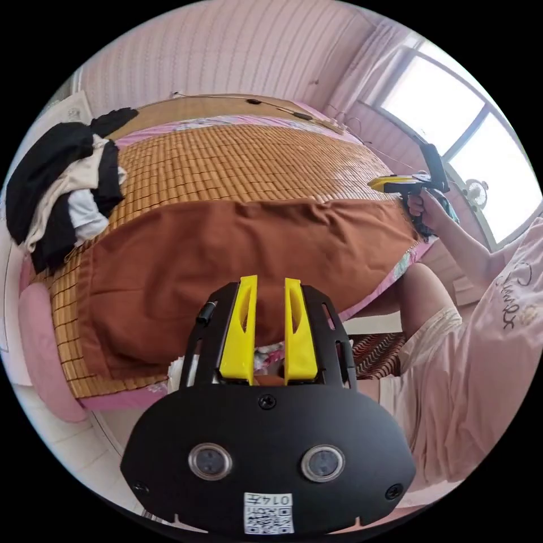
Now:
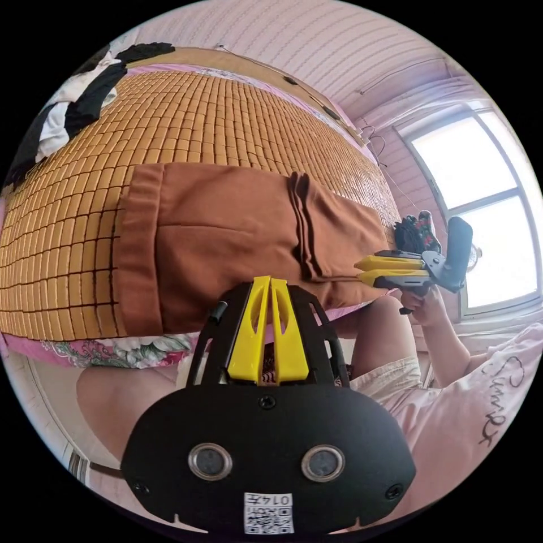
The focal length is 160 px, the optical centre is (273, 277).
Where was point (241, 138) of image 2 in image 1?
[253, 181]
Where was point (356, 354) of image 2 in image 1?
[404, 321]
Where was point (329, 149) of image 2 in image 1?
[318, 155]
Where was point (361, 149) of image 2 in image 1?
[342, 137]
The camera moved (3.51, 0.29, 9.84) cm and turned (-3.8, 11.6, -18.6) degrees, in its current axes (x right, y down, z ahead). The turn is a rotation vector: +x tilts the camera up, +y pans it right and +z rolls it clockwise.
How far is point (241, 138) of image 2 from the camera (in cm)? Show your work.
Match in image 1: (253, 181)
Lens distortion: too large to triangulate
Depth ~ 28.7 cm
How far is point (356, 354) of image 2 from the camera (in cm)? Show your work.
Match in image 1: (404, 321)
Lens distortion: too large to triangulate
Depth ~ 41.0 cm
